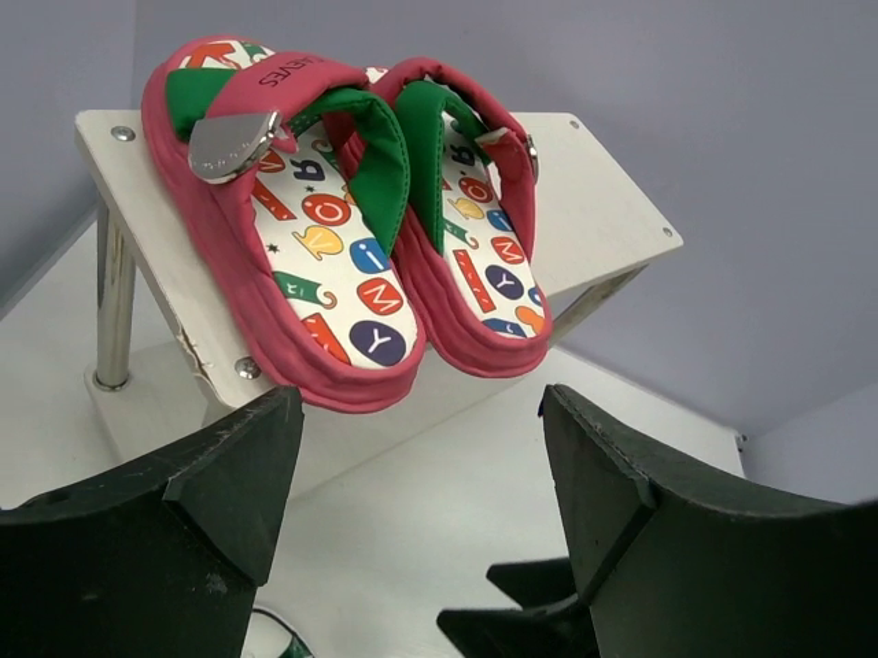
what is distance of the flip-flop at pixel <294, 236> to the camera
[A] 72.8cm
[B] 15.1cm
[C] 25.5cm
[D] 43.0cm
C
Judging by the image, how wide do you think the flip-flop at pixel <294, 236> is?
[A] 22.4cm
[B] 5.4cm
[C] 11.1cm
C
